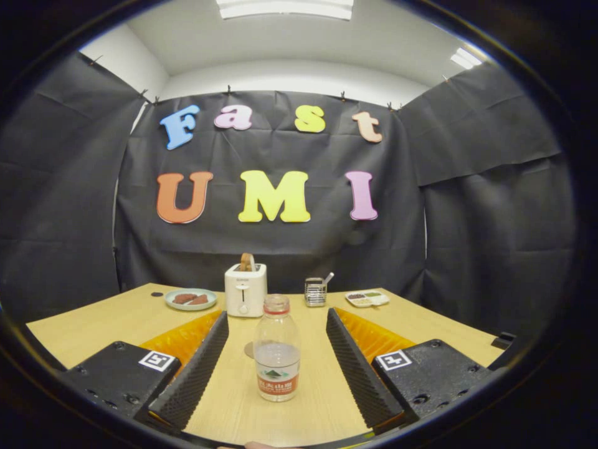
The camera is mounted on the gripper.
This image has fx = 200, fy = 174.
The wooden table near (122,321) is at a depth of 34.3 centimetres.
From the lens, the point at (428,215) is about 108.5 centimetres away.
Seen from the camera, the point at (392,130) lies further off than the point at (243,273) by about 61.9 centimetres.
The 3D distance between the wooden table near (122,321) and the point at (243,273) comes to 42.5 centimetres.
